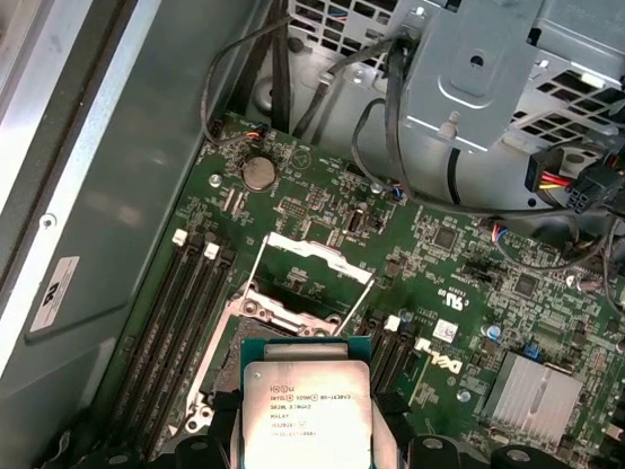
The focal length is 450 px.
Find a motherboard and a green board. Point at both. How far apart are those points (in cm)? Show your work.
Motherboard: at (486, 343), depth ≈ 27.4 cm
Green board: at (416, 249), depth ≈ 27.9 cm
Offset in the image plane ≈ 7.2 cm
Depth offset = 27.9 - 27.4 = 0.5 cm
Total distance = √(offset in the image plane² + depth offset²) = √(7.2² + 0.5²) = 7.2 cm
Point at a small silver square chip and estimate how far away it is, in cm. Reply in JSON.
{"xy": [306, 408], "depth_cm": 14.4}
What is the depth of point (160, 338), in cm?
27.7
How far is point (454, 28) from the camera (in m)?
0.197
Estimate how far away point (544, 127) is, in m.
0.267
